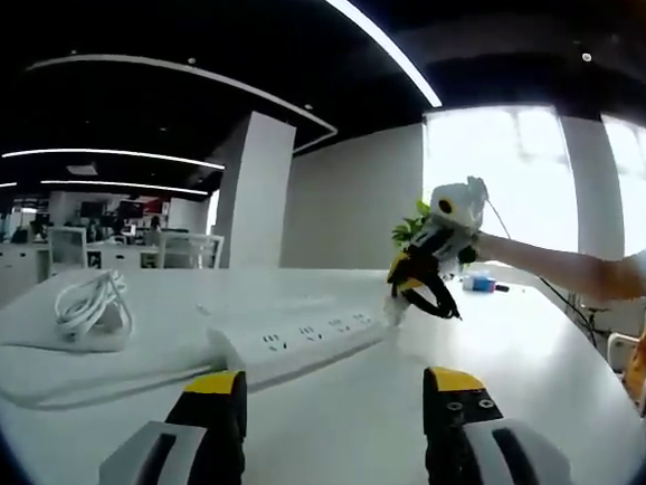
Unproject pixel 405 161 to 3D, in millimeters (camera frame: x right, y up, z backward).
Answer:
(932, 947, -2501)

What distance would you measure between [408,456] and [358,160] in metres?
3.11

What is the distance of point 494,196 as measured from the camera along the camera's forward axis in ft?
5.95

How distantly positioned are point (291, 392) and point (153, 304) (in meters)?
0.31

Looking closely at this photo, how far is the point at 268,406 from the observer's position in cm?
13.8

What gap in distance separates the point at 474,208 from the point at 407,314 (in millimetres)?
251

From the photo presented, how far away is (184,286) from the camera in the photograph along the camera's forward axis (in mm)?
502

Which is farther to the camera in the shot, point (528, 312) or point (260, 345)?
point (528, 312)

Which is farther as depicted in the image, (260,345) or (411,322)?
(411,322)

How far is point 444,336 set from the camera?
0.999ft

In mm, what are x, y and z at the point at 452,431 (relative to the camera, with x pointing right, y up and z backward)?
(42, -61, -50)

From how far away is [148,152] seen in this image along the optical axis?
336.4 cm

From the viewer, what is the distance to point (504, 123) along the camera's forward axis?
1708 mm

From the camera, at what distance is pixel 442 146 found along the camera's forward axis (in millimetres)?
2251

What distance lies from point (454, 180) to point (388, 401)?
2.51 meters

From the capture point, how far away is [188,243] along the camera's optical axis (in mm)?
1325

